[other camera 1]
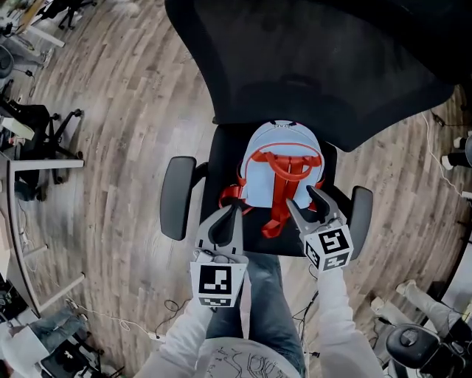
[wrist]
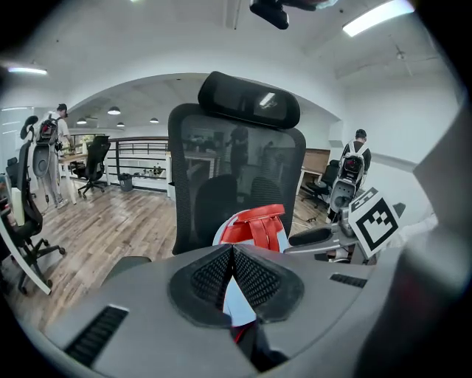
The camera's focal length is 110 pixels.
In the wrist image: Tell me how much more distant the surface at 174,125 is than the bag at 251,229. How much farther the surface at 174,125 is than the bag at 251,229 from the camera: 2 inches.
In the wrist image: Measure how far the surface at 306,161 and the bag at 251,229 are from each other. The direct distance between the surface at 306,161 and the bag at 251,229 works out to 155 inches.
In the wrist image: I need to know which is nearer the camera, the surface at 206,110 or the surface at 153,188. Looking at the surface at 206,110 and the surface at 153,188, the camera sits closer to the surface at 206,110.
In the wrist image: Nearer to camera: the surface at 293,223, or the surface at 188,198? Depth-wise, of the surface at 293,223 and the surface at 188,198, the nearer is the surface at 188,198.
